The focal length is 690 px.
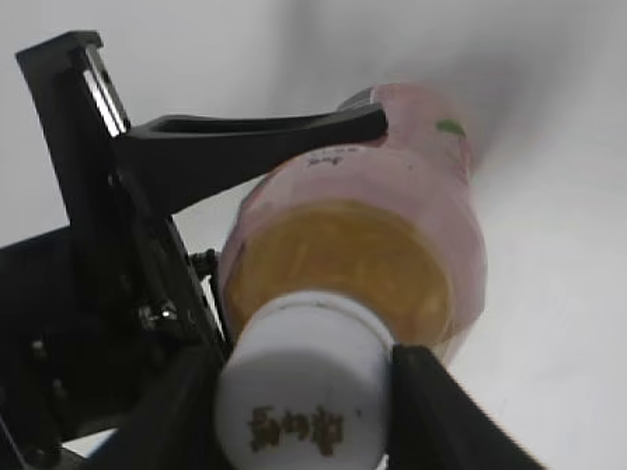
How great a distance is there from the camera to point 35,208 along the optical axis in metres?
0.397

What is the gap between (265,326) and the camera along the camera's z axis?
11.1 centimetres

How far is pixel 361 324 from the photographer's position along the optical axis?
11.4cm

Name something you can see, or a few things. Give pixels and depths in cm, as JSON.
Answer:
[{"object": "cap", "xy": [303, 413], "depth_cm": 10.5}]

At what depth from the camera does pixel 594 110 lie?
10.82 inches

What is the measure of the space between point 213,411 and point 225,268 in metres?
0.053

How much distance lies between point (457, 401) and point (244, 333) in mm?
38

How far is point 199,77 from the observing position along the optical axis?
0.339 m

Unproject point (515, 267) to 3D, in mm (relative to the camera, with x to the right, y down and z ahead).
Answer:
(87, 14, 298)

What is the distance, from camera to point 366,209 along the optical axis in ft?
0.456

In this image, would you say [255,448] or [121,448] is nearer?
[121,448]

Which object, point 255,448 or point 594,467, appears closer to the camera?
point 255,448

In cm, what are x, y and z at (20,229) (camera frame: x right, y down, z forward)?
(-17.1, -0.3, 40.5)

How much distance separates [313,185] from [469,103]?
0.543 ft

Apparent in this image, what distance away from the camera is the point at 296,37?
0.317 m

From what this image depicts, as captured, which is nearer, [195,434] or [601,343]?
[195,434]

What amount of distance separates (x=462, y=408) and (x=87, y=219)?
12.7 centimetres

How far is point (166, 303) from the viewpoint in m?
0.192
